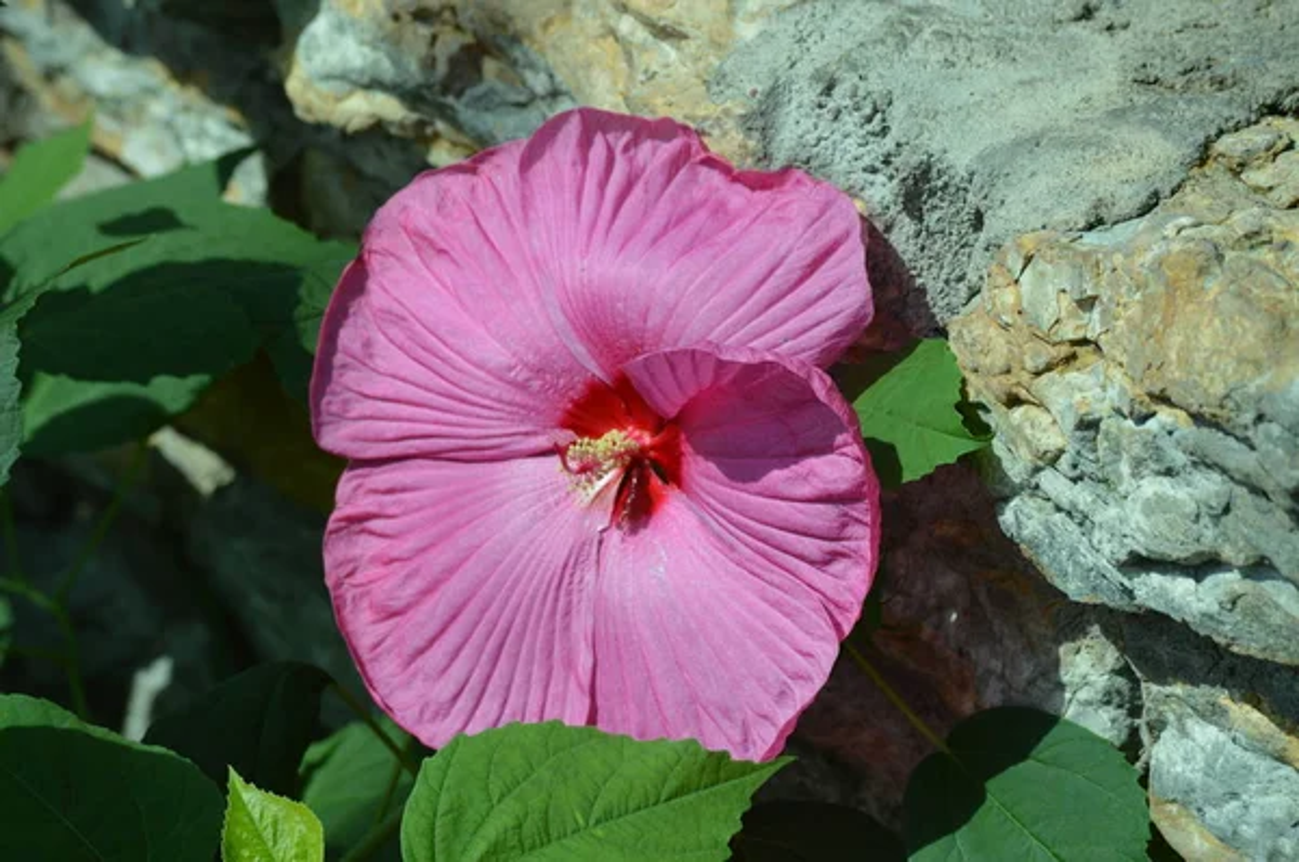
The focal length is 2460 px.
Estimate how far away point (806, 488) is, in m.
0.775
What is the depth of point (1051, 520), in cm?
78.3
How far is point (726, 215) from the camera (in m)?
0.799
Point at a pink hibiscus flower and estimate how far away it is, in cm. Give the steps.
Pixel: (598, 442)
Edge pixels: (592, 722), (611, 118)
Size in pixels = √((611 − 592)² + (722 − 118)²) = 604 px
Physical size ≈ 20.1 cm
Depth = focal length × physical size / size in pixels = 2460 × 20.1 / 604 = 81.9 cm
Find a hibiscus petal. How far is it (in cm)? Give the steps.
Pixel: (735, 553)
Edge pixels: (691, 735), (782, 358)
Size in pixels = √((782 − 691)² + (735 − 358)²) = 388 px
Physical size ≈ 12.4 cm
Depth = focal length × physical size / size in pixels = 2460 × 12.4 / 388 = 78.6 cm
